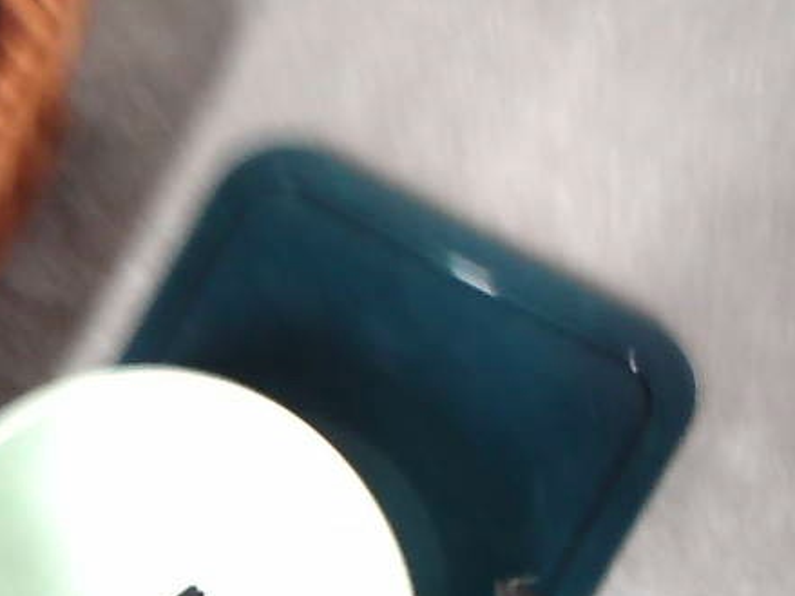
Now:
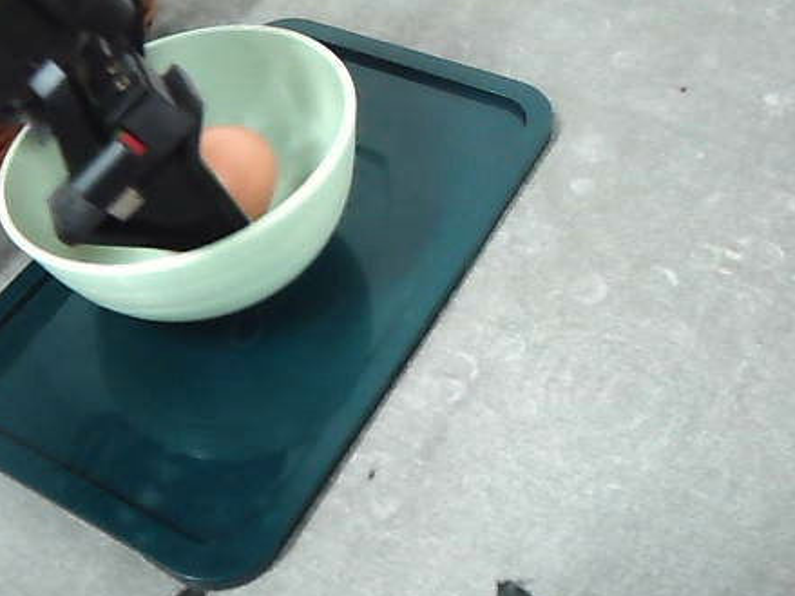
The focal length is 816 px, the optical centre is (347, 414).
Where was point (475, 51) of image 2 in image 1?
[576, 215]
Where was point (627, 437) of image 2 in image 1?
out of view
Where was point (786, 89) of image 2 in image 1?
out of view
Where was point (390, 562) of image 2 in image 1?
out of view
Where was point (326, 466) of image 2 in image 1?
out of view
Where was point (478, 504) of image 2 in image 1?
out of view
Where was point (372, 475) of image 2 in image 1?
out of view
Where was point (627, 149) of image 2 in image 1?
out of view
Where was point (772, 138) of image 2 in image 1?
out of view
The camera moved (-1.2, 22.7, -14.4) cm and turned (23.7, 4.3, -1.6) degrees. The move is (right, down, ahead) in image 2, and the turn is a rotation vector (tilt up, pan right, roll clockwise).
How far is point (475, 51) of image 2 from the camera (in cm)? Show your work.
Same point in image 1: (576, 215)
Lens distortion: small
Without the rotation = (576, 215) rotated by (-23.7, -4.3, 1.6) degrees = (509, 564)
Disparity in y = 564 - 51 = 513 px
Pixels from centre = 564 - 414 = 150 px
Depth = (focal length × move down - pixels from centre × move ahead) / disparity = (816 × 22.7 - 150 × (-14.4)) / 513 = (18523.2 - (-2160)) / 513 = 20683.2 / 513 = 40.3 cm
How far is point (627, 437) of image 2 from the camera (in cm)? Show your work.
Same point in image 1: out of view, so can't triangulate
Estimated depth ≈ 29.3 cm
